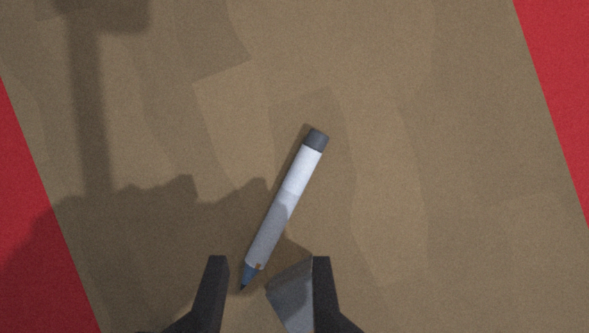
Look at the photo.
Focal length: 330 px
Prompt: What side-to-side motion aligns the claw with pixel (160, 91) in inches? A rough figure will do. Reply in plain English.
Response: To be in line with pixel (160, 91), the fingertips should slide 3 inches to the left.

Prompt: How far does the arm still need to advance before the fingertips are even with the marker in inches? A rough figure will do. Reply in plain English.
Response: The approach-axis offset between the TCP and the marker is 2 inches.

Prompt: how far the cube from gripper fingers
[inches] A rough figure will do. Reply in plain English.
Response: From the end effector fingertips to the cube it is 2 inches.

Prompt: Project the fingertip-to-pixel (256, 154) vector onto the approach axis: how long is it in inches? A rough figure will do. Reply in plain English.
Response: Looking down the gripper's axis, the fingertips are behind pixel (256, 154) by 3 inches.

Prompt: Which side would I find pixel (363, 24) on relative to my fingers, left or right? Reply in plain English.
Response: Relative to the end effector, pixel (363, 24) falls on the right.

